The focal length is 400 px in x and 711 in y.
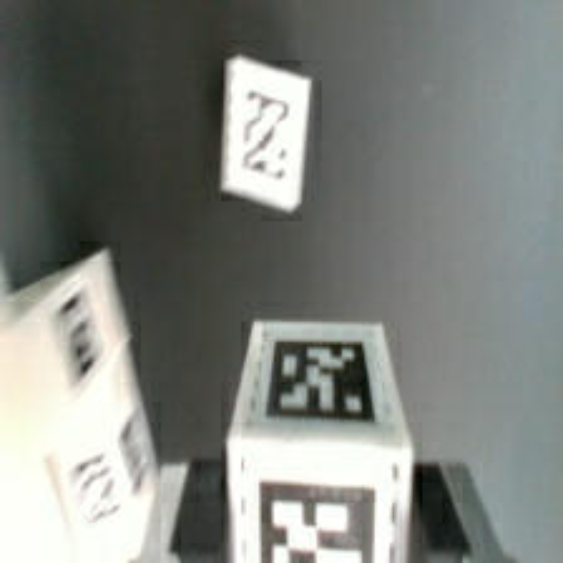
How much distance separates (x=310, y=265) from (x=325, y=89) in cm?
5.1

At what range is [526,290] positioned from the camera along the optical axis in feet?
0.672

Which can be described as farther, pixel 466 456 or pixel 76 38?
pixel 466 456

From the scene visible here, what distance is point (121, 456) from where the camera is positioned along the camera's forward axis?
20.0cm

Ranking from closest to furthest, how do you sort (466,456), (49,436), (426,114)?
(49,436)
(426,114)
(466,456)

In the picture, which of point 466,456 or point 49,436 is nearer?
point 49,436

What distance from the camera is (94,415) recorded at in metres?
0.184

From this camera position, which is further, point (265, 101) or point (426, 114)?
point (426, 114)

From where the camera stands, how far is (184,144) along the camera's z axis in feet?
0.657

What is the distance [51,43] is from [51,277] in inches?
2.55

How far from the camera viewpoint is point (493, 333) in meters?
0.209

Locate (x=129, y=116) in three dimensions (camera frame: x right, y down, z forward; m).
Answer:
(-0.078, -0.045, 0.199)

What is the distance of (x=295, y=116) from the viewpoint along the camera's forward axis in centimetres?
16.7

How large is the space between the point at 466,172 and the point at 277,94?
3.87 inches

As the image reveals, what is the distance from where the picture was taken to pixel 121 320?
0.216m

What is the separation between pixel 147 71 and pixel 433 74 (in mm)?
138

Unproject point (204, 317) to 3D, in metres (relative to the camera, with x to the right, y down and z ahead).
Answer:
(-0.044, 0.012, 0.215)

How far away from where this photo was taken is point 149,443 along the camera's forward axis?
0.227 m

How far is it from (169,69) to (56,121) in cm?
6.1

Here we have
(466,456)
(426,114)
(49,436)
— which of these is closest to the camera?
(49,436)

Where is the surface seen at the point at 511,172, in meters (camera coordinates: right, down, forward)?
(0.111, -0.029, 0.196)

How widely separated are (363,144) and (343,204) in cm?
1.9

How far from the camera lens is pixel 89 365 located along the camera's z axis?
18.5cm
